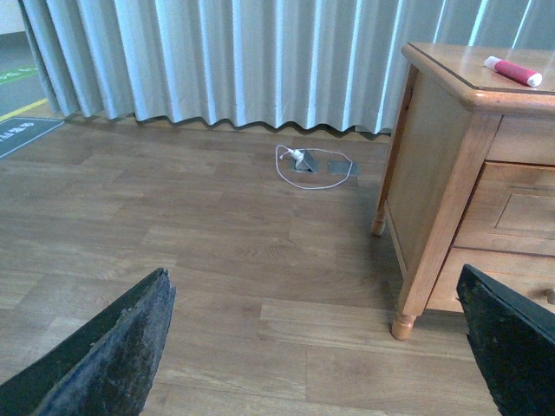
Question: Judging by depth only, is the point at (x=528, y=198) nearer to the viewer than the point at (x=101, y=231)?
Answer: yes

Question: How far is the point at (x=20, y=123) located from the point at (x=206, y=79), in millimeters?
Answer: 956

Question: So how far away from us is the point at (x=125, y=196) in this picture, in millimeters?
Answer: 1155

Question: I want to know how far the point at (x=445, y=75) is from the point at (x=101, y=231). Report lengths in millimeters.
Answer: 941

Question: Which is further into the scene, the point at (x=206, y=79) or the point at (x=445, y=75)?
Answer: point at (x=206, y=79)

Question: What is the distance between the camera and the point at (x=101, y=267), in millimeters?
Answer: 884

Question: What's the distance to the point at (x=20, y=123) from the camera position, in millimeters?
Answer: 1663

